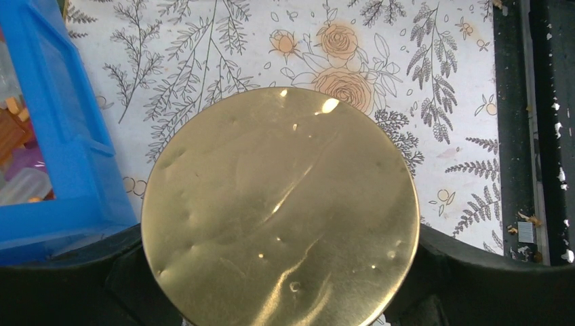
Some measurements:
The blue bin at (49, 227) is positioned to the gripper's left.
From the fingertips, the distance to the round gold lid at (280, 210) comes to 6.6 centimetres.
